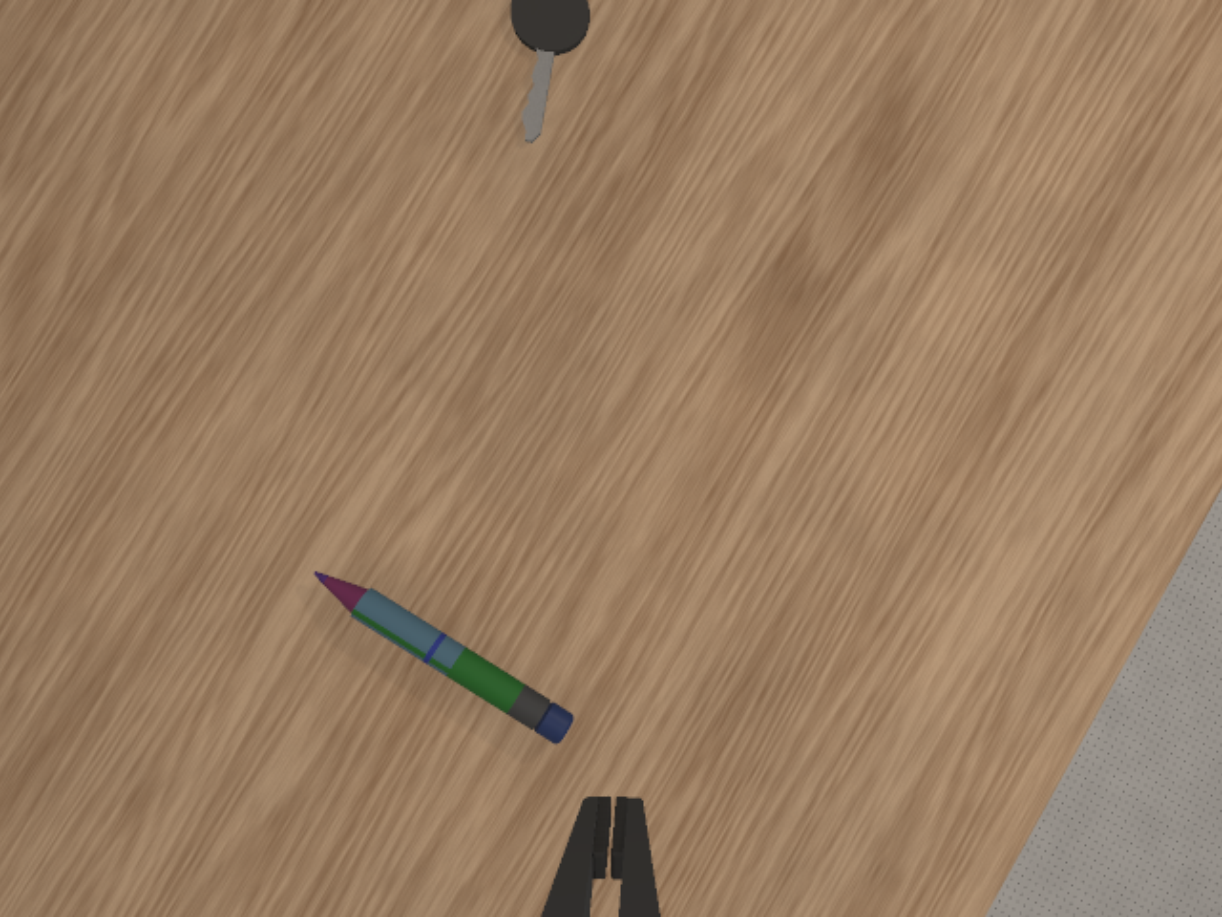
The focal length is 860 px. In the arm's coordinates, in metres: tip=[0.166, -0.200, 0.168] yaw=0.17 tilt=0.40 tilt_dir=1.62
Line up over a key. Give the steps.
Key: at (548, 41)
Where the gripper would land: (619, 676)
Gap right in the image ≈ -0.027 m
Gap up in the image ≈ 0.201 m
Image right, in the arm's axes = (cos(yaw), sin(yaw)) = (cos(0.17), sin(0.17)) = (0.986, 0.169)
Image up, in the arm's axes = (-sin(yaw), cos(yaw)) = (-0.169, 0.986)
Move = gap right * image right + gap up * image up = -0.027 * (0.986, 0.169) + 0.201 * (-0.169, 0.986) = (-0.061, 0.194) m
Goal = tip + move = (0.166, -0.200) + (-0.061, 0.194) = (0.105, -0.006) m
Length of the move = sqrt((-0.061)^2 + 0.194^2) = 0.203 m
Lined up to begin with (within 0.02 m)? 0.203 >= 0.02, so no
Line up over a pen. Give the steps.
Pen: at (451, 658)
Where the gripper would land: (619, 676)
Gap right in the image ≈ -0.051 m
Gap up in the image ≈ 0.007 m
Image right, in the arm's axes = (cos(yaw), sin(yaw)) = (cos(0.17), sin(0.17)) = (0.986, 0.169)
Image up, in the arm's axes = (-sin(yaw), cos(yaw)) = (-0.169, 0.986)
Move = gap right * image right + gap up * image up = -0.051 * (0.986, 0.169) + 0.007 * (-0.169, 0.986) = (-0.051, -0.002) m
Goal = tip + move = (0.166, -0.200) + (-0.051, -0.002) = (0.115, -0.202) m
Length of the move = sqrt((-0.051)^2 + (-0.002)^2) = 0.051 m
Lined up to begin with (within 0.02 m)? 0.051 >= 0.02, so no
